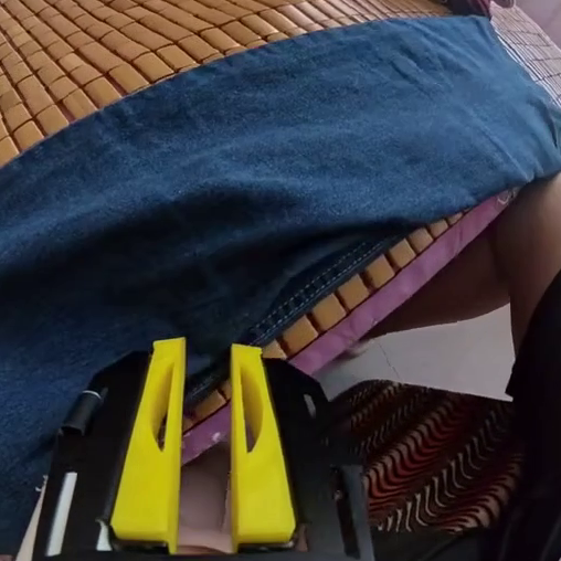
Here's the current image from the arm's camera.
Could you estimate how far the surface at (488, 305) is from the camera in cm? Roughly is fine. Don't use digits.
Fifty-three centimetres
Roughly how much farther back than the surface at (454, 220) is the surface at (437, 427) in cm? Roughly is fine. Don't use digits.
Thirteen centimetres
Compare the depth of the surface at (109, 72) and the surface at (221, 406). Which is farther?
The surface at (109, 72)
